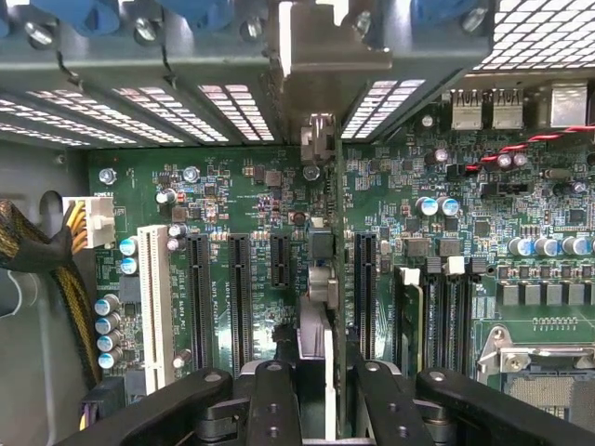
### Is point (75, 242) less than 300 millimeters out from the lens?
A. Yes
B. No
A. Yes

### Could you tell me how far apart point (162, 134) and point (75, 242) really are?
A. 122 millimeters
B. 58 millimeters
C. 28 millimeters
B. 58 millimeters

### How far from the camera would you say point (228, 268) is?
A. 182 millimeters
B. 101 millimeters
A. 182 millimeters

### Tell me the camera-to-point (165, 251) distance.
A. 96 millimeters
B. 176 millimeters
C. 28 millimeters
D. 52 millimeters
B. 176 millimeters

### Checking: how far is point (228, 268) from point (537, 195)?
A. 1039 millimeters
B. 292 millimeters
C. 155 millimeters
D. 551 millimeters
C. 155 millimeters

